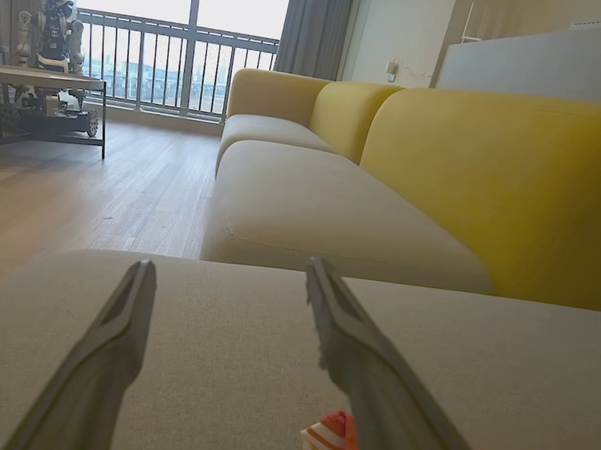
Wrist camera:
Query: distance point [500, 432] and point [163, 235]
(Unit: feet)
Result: 4.3
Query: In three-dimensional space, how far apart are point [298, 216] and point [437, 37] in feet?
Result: 5.3
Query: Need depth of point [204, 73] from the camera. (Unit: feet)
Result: 12.5
